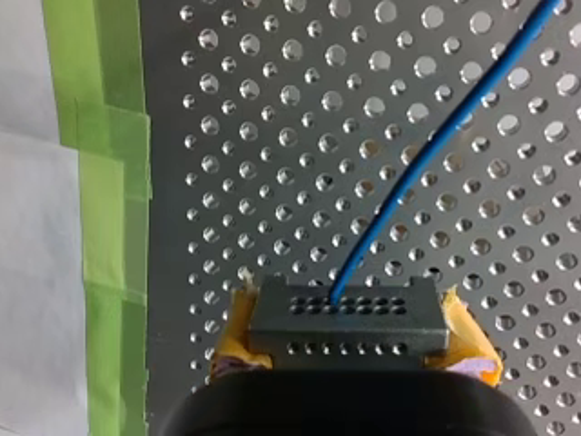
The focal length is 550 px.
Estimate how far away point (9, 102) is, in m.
0.288
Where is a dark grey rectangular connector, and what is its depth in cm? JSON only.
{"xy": [382, 331], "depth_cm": 11.2}
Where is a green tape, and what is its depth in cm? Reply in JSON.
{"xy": [93, 26], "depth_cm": 26.1}
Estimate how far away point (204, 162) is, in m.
0.279
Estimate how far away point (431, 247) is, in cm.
27.3
